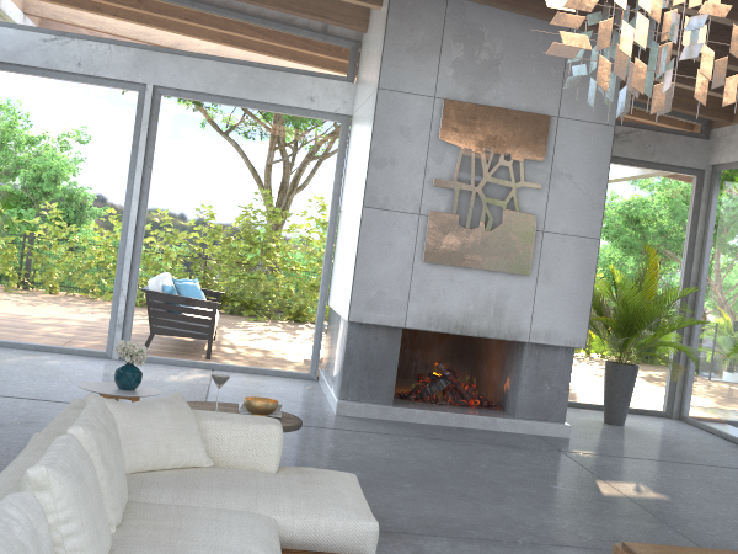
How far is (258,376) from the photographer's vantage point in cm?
1083

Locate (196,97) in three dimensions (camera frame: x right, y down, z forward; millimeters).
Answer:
(-1676, -1746, 10802)

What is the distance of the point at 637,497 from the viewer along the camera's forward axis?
6.96 meters

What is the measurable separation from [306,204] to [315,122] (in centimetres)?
83

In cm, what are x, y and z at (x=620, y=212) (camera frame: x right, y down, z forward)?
(266, -68, 1138)

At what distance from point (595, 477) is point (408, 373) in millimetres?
3802

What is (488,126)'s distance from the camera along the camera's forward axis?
8.96 meters

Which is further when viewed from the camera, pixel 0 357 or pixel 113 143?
pixel 113 143

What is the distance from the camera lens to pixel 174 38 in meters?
10.8

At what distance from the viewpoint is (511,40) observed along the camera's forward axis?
8993 mm

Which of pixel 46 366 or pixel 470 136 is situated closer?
pixel 470 136

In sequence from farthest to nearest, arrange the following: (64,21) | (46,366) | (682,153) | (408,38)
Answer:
(682,153) → (64,21) → (46,366) → (408,38)

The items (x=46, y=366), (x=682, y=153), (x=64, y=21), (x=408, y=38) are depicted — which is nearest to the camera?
(x=408, y=38)

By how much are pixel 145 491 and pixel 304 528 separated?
2.12ft

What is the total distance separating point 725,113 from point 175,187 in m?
5.57

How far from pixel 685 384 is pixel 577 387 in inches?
46.1

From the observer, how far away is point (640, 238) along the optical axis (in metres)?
11.4

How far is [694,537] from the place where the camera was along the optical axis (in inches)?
237

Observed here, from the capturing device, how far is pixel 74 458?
3.31m

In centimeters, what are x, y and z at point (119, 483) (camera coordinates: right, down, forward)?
(-86, 71, 386)

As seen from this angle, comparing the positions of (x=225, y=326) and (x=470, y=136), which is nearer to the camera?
(x=470, y=136)

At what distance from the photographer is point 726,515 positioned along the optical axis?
22.1ft

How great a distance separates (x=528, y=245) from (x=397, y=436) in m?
2.00
